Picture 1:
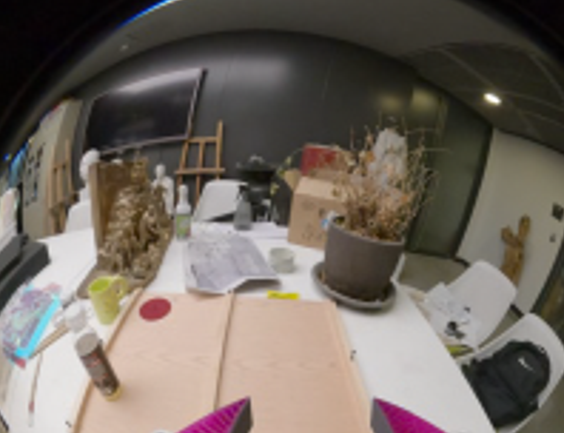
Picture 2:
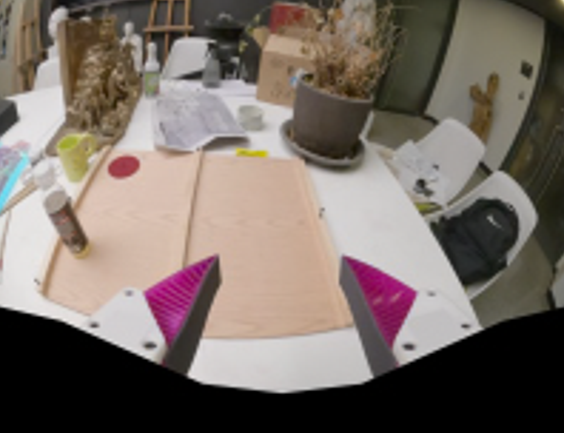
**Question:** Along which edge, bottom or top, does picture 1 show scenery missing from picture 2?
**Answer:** Top.

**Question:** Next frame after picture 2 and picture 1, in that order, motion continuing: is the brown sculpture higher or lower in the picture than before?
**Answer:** Lower.

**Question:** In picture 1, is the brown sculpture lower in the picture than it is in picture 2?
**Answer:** Yes.

